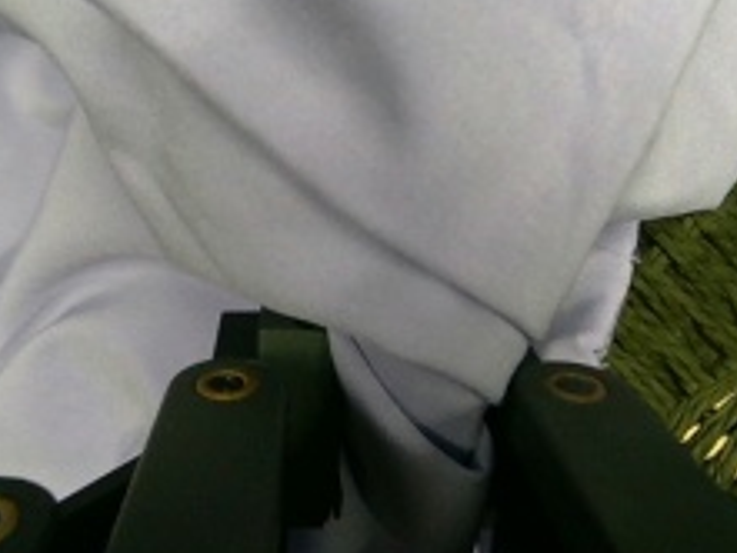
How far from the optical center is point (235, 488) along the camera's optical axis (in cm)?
6.1

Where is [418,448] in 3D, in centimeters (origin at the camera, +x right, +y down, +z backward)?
(0.6, 2.0, -8.4)

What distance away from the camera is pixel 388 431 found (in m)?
0.084

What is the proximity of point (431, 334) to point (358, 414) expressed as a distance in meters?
0.013

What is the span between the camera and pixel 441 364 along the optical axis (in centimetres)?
8.3

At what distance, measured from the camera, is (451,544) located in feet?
0.288

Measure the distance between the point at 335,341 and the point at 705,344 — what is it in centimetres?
11.9

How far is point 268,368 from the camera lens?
80 mm

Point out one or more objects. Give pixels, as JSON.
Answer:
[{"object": "lavender cloth", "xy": [305, 161]}]

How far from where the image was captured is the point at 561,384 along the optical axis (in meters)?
0.082

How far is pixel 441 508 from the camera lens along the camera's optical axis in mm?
85

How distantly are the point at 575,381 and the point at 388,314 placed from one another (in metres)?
0.022

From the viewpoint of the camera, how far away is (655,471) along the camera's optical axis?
0.219 ft

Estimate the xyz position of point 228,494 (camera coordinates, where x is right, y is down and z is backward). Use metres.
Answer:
(-0.012, 0.018, -0.060)
